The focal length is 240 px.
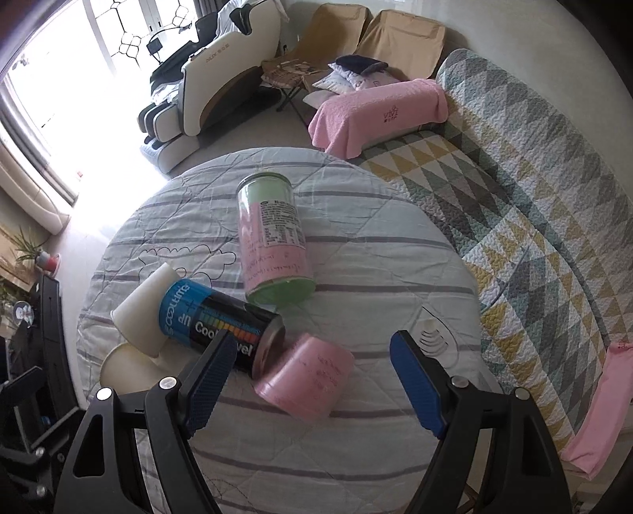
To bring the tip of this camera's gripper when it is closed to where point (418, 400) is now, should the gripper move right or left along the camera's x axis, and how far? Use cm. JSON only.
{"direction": "right", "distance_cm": 4.2}

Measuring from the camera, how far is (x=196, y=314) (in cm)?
18.9

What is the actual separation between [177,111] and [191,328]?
157.2 cm

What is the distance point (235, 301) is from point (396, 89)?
938 mm

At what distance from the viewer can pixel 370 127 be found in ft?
2.322

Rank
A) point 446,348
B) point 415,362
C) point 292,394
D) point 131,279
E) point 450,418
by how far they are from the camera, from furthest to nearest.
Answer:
point 131,279, point 446,348, point 292,394, point 415,362, point 450,418

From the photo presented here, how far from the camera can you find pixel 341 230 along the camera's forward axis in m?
0.280

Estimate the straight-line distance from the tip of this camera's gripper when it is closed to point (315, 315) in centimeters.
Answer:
11.3

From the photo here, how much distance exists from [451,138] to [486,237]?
0.516 m

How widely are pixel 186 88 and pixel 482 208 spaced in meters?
1.595

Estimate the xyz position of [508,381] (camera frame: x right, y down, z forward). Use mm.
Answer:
(636, 359, 536)

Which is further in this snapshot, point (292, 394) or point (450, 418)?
point (292, 394)

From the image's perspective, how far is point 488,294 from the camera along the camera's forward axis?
0.564m

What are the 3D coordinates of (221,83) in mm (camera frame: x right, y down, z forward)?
(-571, -1190, 1127)

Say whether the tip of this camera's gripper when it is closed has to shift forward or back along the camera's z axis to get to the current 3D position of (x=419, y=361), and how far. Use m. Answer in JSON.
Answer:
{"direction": "back", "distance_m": 0.041}

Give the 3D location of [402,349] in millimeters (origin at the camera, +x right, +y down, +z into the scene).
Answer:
(43, 37, 105)

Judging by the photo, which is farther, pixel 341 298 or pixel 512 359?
pixel 512 359

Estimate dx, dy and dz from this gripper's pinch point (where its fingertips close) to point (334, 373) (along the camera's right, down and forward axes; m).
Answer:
(0.016, 0.041, 0.046)

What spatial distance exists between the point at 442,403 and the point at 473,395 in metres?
0.012

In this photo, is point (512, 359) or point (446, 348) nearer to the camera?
point (446, 348)

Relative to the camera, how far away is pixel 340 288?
0.826 ft

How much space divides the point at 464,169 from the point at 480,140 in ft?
0.560

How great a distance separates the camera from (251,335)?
18.1 cm

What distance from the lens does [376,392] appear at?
20.6cm

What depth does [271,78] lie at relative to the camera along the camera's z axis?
1.233 metres

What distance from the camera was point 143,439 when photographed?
18.6cm

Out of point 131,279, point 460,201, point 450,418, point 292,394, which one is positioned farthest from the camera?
point 460,201
